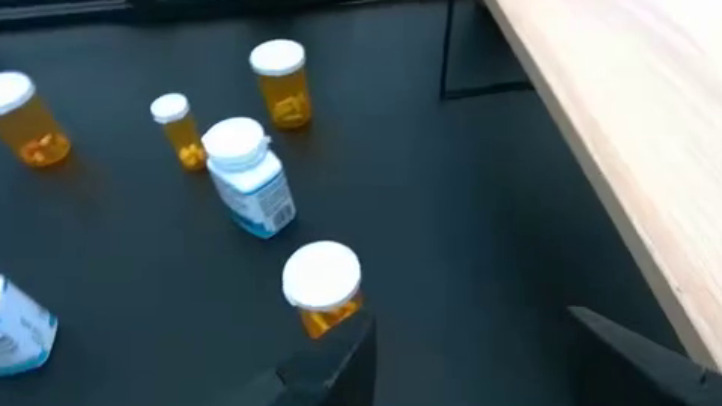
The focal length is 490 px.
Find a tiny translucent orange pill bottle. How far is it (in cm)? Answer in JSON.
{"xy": [3, 99], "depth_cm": 37.7}
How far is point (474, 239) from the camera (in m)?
0.382
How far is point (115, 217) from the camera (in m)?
0.389
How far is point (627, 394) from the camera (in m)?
0.077
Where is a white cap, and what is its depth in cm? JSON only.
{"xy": [321, 269], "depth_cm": 28.4}
